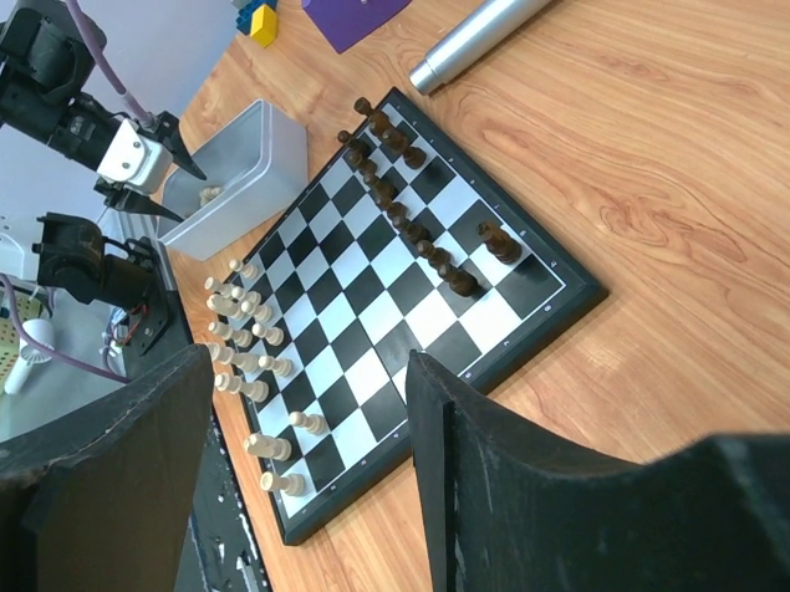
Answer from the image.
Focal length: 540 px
The gap from the gripper tips to the board at (403, 248) is around 27.3 cm.
